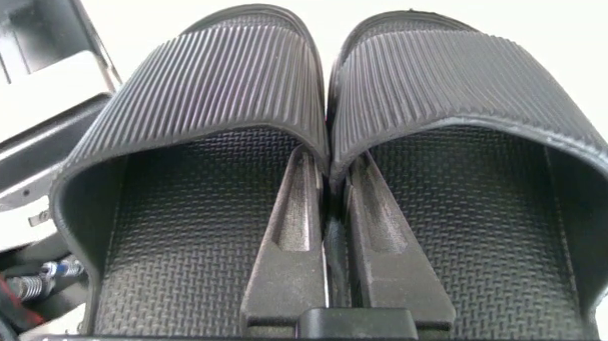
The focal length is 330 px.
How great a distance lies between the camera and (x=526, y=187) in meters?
0.110

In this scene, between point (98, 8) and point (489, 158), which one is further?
point (98, 8)

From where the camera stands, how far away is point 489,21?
0.375 m

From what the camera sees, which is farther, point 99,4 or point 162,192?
point 99,4

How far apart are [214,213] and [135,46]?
0.389m

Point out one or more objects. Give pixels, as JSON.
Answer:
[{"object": "black slippers", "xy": [227, 99]}]

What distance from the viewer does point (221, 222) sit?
0.113 meters

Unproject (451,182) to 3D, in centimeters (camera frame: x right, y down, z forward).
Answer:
(5.2, 0.4, 11.5)

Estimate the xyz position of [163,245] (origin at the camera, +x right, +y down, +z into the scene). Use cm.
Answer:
(-4.7, 2.5, 10.9)

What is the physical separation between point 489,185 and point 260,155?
82 mm

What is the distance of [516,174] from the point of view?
113mm

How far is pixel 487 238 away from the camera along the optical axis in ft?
0.339

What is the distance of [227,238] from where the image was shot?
0.111 metres

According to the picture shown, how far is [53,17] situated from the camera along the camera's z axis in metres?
0.360

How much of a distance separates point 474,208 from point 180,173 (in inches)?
4.09

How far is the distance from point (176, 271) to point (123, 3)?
17.39 inches

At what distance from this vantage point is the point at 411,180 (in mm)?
115
